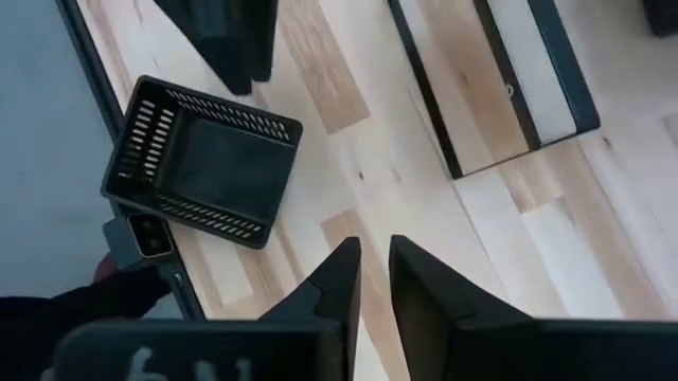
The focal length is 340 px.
(1) How wide must the gripper open to fit around the black basket?
Solution: It's about 16 centimeters across.
(2) Depth to the black basket, please.
Solution: Looks like 36 centimeters.
